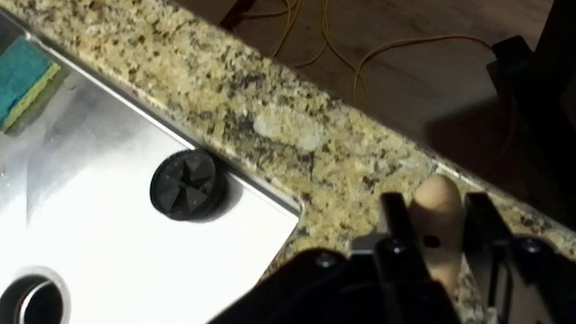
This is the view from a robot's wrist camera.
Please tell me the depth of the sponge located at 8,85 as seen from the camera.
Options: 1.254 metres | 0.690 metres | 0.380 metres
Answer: 0.690 metres
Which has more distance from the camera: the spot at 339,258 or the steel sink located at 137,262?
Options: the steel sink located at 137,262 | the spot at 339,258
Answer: the steel sink located at 137,262
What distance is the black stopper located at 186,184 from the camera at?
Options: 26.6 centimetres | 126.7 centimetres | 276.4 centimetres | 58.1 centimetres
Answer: 58.1 centimetres
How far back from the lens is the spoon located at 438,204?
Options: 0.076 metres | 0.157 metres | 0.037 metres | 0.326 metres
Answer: 0.157 metres
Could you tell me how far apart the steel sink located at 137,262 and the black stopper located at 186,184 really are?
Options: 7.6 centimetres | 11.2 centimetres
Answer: 11.2 centimetres
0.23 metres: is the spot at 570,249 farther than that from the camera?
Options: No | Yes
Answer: Yes
